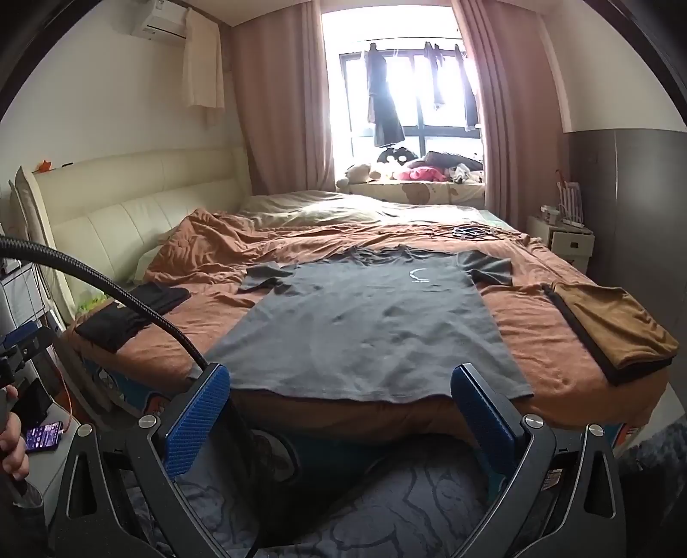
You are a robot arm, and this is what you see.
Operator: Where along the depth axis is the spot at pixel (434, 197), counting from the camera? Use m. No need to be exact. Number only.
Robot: 1.9
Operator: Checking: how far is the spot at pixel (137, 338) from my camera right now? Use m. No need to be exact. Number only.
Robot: 0.4
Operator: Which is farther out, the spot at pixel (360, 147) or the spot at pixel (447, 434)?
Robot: spot at pixel (360, 147)
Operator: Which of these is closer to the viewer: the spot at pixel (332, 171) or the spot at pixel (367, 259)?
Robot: spot at pixel (367, 259)
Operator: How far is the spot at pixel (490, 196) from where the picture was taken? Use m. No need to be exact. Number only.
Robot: 1.7
